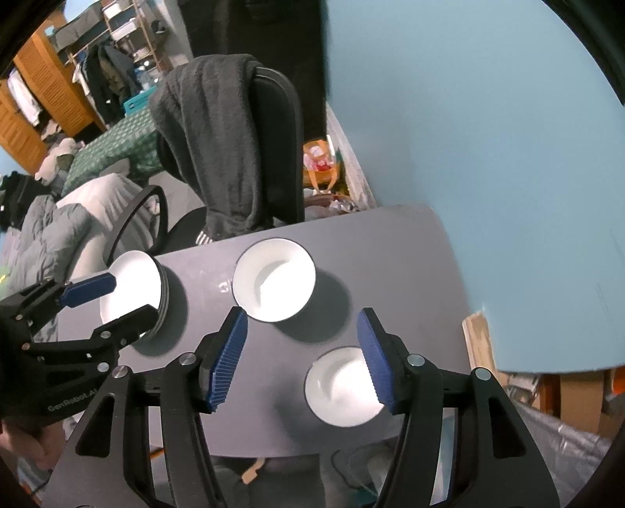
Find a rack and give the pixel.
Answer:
(109, 78)

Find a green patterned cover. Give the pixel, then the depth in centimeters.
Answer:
[117,152], 105.7 centimeters

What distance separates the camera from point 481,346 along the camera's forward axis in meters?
0.27

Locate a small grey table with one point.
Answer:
(390, 250)

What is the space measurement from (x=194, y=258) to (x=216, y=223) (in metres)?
0.26

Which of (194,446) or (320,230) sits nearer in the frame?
(194,446)

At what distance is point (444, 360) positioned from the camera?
0.996ft

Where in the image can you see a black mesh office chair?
(281,129)

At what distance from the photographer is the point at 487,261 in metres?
0.27

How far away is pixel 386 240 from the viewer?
0.38 metres

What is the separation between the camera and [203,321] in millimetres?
356

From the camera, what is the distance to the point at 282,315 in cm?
31.3

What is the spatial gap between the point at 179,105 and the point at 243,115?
6.66 inches

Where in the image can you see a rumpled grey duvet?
(47, 230)

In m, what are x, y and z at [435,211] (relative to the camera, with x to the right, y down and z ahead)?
(0.241, -0.076, 0.390)

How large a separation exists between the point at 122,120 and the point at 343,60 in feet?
5.21

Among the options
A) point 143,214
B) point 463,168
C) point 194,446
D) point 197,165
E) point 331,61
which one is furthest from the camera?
point 143,214

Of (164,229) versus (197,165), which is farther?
(164,229)

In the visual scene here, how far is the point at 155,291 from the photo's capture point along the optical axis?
0.36 m

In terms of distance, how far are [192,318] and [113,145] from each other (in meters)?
1.45

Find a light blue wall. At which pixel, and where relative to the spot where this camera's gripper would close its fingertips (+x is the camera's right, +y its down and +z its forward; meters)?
(488, 136), offset (0.217, -0.174, 0.069)

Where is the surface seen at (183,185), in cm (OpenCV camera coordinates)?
(-72.4, -40.9, 128.3)

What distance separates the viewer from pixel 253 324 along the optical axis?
35.0 cm
